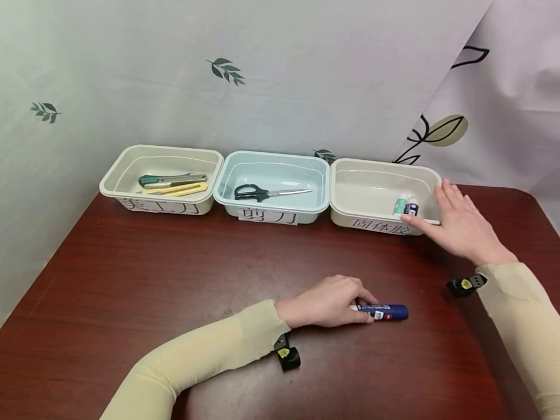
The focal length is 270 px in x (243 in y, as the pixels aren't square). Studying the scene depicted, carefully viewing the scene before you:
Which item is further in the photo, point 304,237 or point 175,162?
point 175,162

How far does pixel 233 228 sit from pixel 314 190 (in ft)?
0.68

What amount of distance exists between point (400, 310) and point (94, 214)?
630mm

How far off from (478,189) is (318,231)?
40.2cm

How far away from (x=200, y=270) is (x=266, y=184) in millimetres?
253

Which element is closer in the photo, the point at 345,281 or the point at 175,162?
the point at 345,281

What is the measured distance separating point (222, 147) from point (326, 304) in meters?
0.43

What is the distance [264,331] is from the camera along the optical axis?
1.149 feet

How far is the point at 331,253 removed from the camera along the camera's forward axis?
524mm

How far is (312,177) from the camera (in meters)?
0.61

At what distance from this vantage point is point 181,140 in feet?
2.00

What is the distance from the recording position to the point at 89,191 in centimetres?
57.7

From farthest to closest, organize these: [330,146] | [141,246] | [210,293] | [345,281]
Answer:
1. [330,146]
2. [141,246]
3. [210,293]
4. [345,281]

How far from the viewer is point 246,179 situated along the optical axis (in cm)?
62.2

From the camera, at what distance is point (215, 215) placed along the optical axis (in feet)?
1.90

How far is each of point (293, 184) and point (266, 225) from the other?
129mm

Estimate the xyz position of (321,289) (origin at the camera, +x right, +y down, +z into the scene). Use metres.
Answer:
(0.062, 0.131, 0.398)

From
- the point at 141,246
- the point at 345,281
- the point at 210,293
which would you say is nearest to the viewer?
the point at 345,281

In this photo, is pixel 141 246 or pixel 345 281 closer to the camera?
pixel 345 281

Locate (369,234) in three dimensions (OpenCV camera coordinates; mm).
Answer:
(182, 56, 550)

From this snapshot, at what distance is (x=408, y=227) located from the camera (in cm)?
52.4

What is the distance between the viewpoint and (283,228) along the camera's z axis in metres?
0.56

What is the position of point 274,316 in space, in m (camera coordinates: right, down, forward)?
(-0.008, 0.156, 0.356)
